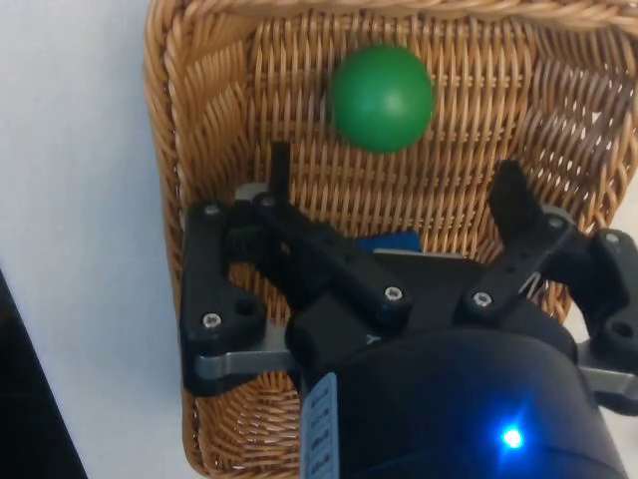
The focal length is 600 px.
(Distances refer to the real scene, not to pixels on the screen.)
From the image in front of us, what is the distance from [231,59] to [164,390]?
251 mm

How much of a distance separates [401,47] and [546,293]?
5.23 inches

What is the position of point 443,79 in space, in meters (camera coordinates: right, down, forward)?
(0.054, -0.076, 0.271)

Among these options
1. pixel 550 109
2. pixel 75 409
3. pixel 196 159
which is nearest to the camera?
pixel 196 159

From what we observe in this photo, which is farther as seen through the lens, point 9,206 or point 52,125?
point 9,206

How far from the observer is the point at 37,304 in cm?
37.3

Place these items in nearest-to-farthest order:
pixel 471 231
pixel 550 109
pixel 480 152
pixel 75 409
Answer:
pixel 550 109 → pixel 480 152 → pixel 471 231 → pixel 75 409

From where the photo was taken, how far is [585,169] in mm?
255

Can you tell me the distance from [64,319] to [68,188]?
99mm

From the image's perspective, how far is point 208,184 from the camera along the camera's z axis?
10.32 inches

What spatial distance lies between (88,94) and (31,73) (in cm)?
2.6

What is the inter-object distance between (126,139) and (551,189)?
0.206 metres

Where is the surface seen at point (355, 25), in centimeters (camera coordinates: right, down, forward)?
(1.5, -9.5, 25.8)

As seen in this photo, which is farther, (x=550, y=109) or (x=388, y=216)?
(x=388, y=216)

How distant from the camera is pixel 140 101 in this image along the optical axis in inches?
11.56

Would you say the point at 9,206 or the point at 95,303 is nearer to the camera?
the point at 9,206

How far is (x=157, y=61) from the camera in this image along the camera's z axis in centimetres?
21.3

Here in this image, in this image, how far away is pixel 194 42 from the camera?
0.717 feet

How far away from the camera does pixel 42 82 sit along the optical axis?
289mm

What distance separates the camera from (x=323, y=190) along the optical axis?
0.305 metres

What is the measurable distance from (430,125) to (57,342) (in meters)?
0.273

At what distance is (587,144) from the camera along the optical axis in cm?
25.2

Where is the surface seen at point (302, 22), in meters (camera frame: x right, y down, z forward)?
(-0.008, -0.096, 0.256)
